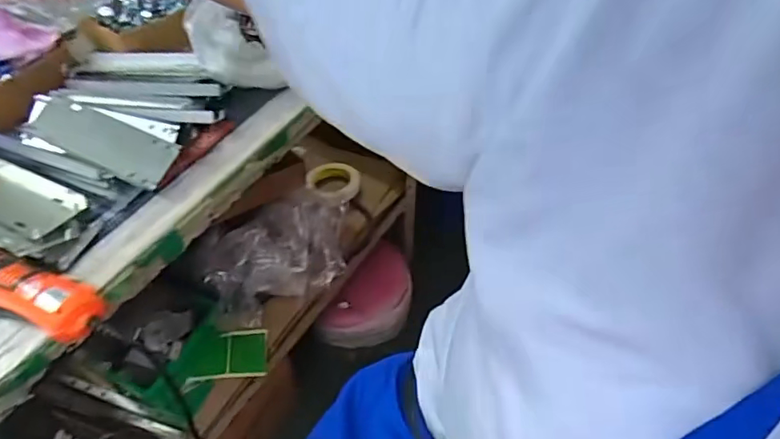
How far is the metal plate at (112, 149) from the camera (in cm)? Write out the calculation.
Edges: (35, 101), (170, 168)
Real size ~ 17.0 cm
Size in pixels = sqrt((170 - 35)**2 + (168 - 101)**2) = 151 px
Focal length ~ 540 px
Depth = focal length * real size / size in pixels = 540 * 17.0 / 151 = 60.8 cm
